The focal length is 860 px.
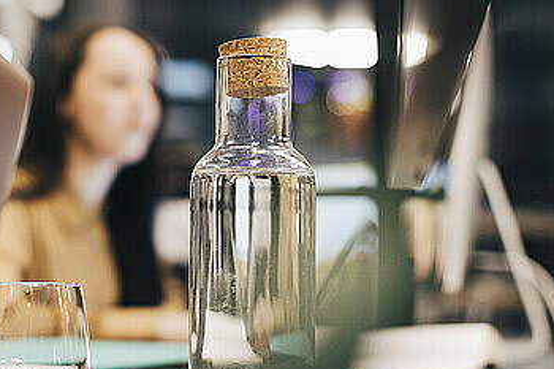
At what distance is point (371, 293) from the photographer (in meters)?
0.50

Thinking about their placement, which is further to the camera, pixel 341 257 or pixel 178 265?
pixel 178 265

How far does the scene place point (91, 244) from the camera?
217 centimetres

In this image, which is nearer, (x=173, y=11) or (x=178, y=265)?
(x=178, y=265)

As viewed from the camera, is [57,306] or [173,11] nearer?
[57,306]

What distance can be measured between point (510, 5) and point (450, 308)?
1426mm

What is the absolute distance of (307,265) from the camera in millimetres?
507

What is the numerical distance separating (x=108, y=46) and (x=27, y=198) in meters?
0.43

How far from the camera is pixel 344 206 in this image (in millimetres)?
1038

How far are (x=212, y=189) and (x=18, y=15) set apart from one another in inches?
129

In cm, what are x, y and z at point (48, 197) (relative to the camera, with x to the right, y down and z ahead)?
(-58, 3, 216)

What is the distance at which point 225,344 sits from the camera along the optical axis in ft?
1.57

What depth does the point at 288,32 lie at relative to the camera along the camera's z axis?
628 cm

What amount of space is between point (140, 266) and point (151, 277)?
0.04 metres

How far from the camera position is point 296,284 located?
1.64 ft

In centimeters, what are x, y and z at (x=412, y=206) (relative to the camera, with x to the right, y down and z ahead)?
(16, 3, 103)

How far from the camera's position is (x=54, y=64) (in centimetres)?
216

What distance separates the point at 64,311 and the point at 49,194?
1742 millimetres

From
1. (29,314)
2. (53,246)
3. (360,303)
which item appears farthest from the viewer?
(53,246)

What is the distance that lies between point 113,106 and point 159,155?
246mm

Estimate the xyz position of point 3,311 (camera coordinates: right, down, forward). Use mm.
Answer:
(-153, 71, 473)

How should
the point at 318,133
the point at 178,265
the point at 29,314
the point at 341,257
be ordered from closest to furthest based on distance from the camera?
1. the point at 29,314
2. the point at 341,257
3. the point at 178,265
4. the point at 318,133

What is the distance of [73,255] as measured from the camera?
6.87ft
